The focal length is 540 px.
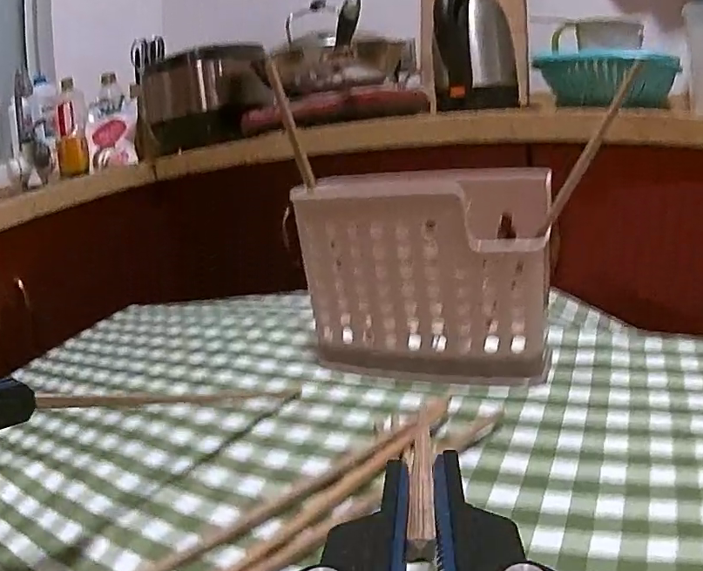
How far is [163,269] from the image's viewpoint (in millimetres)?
1057

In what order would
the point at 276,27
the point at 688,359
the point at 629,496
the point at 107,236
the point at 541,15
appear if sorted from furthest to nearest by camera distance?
the point at 276,27
the point at 541,15
the point at 107,236
the point at 688,359
the point at 629,496

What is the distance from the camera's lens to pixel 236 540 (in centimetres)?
25.6

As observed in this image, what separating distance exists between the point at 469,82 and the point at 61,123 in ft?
3.332

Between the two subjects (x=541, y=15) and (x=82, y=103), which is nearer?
(x=541, y=15)

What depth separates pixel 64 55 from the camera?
1338 millimetres

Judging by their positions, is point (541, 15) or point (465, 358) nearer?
point (465, 358)

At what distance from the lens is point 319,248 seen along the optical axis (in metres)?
0.401

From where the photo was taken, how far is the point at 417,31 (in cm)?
123.2

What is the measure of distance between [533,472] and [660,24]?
3.661 feet

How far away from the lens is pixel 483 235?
0.394 meters

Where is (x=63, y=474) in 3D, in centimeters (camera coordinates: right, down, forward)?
(-21.4, 12.9, 33.0)

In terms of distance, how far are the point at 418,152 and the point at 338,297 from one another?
39.9cm

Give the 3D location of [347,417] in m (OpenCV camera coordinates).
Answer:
(-0.004, 0.090, 0.363)

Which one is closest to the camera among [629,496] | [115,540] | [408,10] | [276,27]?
[629,496]

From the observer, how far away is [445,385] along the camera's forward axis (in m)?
0.383

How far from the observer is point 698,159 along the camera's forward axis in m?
0.548

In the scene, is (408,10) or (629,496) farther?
(408,10)

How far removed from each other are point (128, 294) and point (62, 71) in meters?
0.875

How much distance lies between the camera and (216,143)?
111.8 cm

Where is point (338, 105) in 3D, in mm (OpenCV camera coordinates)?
(-29, -318, 911)

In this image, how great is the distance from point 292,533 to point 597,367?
259 mm

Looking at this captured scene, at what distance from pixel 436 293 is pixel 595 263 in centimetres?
40.2
